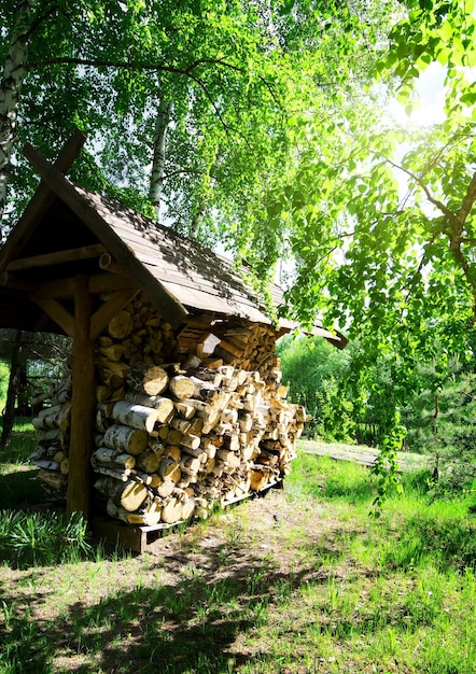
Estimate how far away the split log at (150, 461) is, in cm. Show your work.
Edges: (137, 458), (158, 468)
True span ≈ 25.4 cm
Apparent span = √((158 − 137)² + (468 − 458)²) = 23 px
Focal length ≈ 420 px
Distance = focal length × true span ÷ apparent span = 420 × 25.4 ÷ 23 = 463.8 cm
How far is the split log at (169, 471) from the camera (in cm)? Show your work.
Edges: (169, 458), (169, 481)
True span ≈ 25.7 cm
Apparent span = 481 − 458 = 23 px
Distance = focal length × true span ÷ apparent span = 420 × 25.7 ÷ 23 = 469.3 cm
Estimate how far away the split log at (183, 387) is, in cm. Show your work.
Edges: (169, 386), (195, 386)
True span ≈ 29.8 cm
Apparent span = 195 − 169 = 26 px
Distance = focal length × true span ÷ apparent span = 420 × 29.8 ÷ 26 = 481.4 cm
